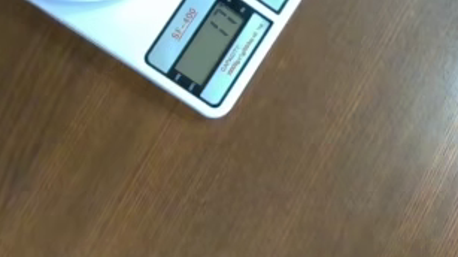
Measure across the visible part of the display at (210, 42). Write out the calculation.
Actual span ≈ 5.1 cm
Edges: (188, 76), (232, 10)
Apparent span = √((232 − 188)² + (76 − 10)²) = 79 px
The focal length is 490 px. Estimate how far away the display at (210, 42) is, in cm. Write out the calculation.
Distance from the camera = focal length × actual span / apparent span = 490 × 5.1 / 79 = 31.6 cm
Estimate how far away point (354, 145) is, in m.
0.324
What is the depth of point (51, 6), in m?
0.296
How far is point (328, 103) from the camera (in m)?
0.326
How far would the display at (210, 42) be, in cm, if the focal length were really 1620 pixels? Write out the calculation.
Distance from the camera = focal length × actual span / apparent span = 1620 × 5.1 / 79 = 104.6 cm
